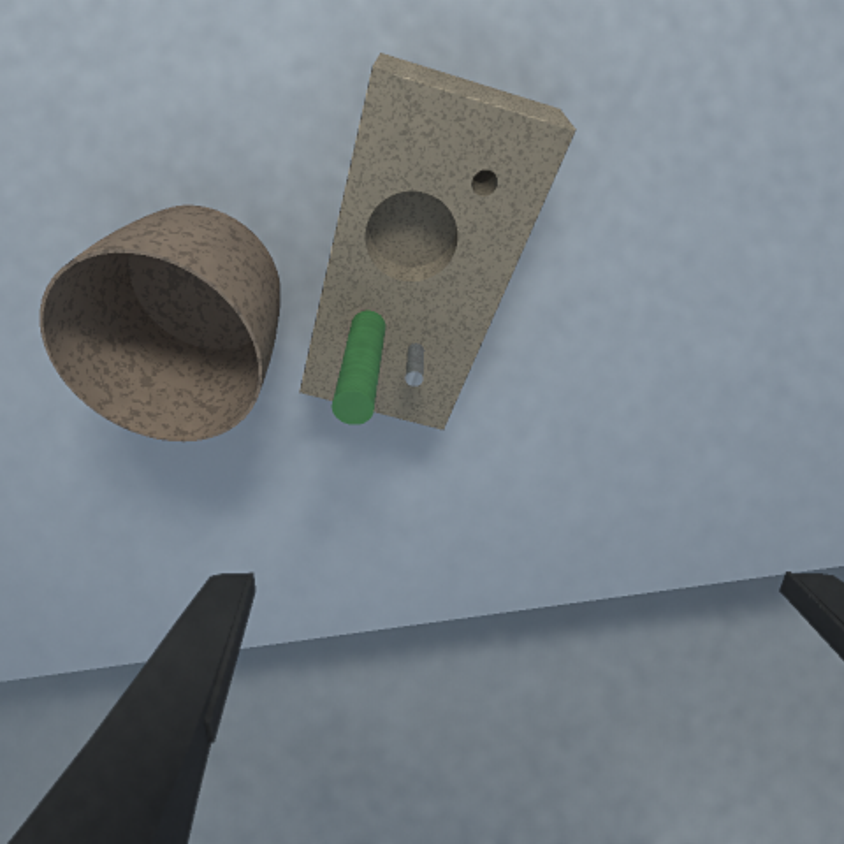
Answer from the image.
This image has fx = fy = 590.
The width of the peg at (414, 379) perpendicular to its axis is 0.3 in.
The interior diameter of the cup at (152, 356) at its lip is 3.3 in.
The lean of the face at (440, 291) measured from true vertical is 90 degrees.
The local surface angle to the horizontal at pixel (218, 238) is 84 degrees.
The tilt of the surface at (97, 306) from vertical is 6 degrees.
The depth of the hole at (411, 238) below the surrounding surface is 0.6 in.
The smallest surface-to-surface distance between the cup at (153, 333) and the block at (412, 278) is 0.6 in.
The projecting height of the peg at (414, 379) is 0.9 in.
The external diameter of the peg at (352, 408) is 0.6 in.
